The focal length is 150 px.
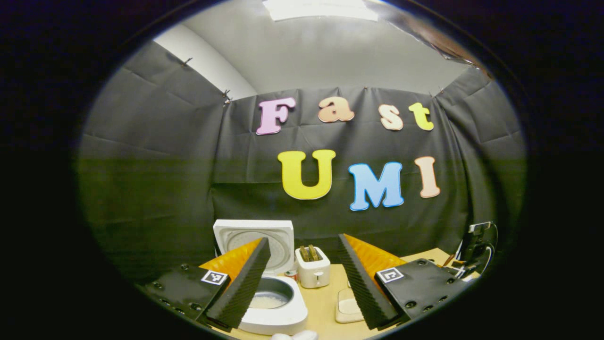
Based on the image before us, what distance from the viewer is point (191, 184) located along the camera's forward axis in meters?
0.802

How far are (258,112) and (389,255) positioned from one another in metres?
1.251

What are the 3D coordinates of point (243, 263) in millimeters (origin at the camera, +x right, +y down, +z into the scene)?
(-48, 86, 96)

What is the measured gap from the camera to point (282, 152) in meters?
1.001

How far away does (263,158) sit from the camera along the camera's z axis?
3.312 feet

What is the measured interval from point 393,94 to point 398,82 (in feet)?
5.492

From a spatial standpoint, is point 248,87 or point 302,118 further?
point 248,87

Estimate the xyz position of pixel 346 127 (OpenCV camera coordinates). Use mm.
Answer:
(307, -334, 959)

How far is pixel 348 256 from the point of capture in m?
0.105

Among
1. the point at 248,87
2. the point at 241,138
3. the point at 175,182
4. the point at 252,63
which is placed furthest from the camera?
the point at 248,87

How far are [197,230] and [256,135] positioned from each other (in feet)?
2.893

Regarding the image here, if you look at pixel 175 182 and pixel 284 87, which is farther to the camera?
pixel 284 87

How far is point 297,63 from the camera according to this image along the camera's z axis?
6.041 feet

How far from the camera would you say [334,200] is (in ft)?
2.909

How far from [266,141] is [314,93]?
0.596 meters

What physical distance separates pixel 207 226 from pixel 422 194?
149.9 cm

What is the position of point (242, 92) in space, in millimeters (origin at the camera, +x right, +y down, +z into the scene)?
(-991, -1479, 2068)

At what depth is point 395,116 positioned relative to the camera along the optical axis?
898mm

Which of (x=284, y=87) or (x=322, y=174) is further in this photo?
(x=284, y=87)

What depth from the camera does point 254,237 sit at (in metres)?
0.426

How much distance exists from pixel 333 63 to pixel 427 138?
1941mm

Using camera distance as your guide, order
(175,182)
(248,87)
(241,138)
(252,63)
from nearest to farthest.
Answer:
1. (175,182)
2. (241,138)
3. (252,63)
4. (248,87)

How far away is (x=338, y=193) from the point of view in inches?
35.08
